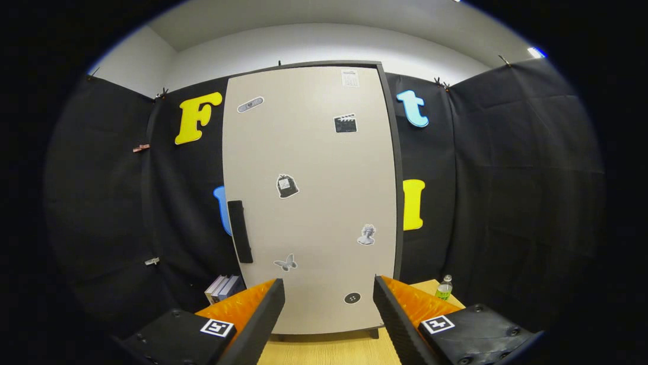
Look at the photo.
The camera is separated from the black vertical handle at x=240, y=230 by 12.7 inches.
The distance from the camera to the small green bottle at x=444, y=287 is 18.1 inches.
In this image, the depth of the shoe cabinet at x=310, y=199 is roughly 13.0 inches.
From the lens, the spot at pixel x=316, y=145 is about 13.0 inches away.
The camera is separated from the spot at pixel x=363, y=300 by 13.3 inches.
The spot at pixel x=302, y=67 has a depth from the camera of 13.2 inches.
